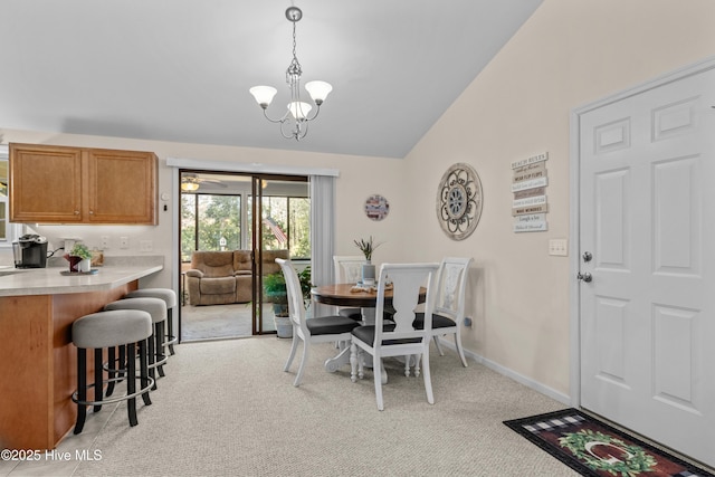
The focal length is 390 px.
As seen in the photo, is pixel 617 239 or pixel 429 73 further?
pixel 429 73

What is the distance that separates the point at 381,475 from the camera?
192cm

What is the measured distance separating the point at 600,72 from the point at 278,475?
3035 mm

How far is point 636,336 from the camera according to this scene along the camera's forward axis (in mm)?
2318

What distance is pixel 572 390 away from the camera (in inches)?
107

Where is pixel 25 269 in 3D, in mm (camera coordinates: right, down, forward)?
(-2999, 282, 3557)

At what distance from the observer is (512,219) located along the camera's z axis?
3.31 meters

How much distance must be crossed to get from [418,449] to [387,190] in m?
3.56

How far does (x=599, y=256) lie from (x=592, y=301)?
299 mm

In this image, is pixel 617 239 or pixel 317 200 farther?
pixel 317 200

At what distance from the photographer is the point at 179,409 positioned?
2.67 meters

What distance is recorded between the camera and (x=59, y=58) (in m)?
3.13

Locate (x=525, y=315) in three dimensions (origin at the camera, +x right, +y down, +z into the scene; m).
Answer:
(1.35, 0.62, 3.16)

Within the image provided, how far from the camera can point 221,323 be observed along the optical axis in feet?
17.6

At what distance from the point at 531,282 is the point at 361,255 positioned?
2.29 m

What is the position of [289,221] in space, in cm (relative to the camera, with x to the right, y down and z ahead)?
(-86, -21, 500)

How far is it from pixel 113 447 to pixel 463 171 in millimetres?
3534

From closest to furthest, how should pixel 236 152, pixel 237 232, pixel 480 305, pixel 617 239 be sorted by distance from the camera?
pixel 617 239 < pixel 480 305 < pixel 236 152 < pixel 237 232

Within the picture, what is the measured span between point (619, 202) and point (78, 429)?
3.53 meters

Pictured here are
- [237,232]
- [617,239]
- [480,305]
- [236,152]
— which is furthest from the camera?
[237,232]

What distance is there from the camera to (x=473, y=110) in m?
3.86

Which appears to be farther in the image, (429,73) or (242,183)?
(242,183)

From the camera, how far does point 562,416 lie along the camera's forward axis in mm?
2580
